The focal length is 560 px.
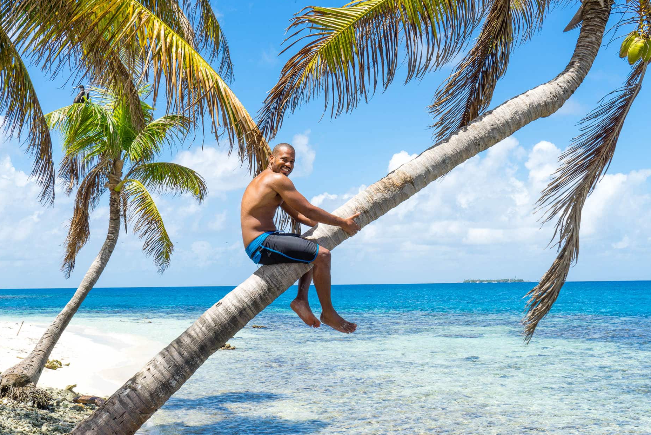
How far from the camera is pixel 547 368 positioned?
673 inches

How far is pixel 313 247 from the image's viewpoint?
11.9 feet

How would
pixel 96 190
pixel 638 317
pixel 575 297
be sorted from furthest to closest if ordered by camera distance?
pixel 575 297
pixel 638 317
pixel 96 190

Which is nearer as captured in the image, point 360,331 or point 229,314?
point 229,314

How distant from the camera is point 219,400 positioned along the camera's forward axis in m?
12.5

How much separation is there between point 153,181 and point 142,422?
875cm

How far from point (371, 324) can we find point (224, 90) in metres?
32.9

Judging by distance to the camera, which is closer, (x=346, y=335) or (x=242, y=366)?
(x=242, y=366)

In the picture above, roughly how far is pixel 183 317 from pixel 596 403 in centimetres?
3798

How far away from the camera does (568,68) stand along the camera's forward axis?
4833mm

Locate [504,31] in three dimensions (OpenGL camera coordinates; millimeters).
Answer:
(1828, 1892, -5729)

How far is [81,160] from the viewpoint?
11518 mm

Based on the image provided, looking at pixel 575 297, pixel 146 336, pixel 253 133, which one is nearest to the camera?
pixel 253 133

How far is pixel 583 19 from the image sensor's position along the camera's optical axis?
519 cm

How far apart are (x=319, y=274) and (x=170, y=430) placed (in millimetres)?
7519

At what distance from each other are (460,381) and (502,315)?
30090mm

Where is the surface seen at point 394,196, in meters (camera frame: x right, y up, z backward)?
(0.48, 0.15, -3.92)

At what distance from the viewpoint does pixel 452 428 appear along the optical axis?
10.0m

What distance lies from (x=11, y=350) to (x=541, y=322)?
28229mm

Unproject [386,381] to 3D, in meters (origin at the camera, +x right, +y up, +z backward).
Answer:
(1.60, -4.33, -14.73)

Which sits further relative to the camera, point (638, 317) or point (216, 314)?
point (638, 317)

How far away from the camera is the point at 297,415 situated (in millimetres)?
11006

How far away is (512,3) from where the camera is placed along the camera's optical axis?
22.5 feet
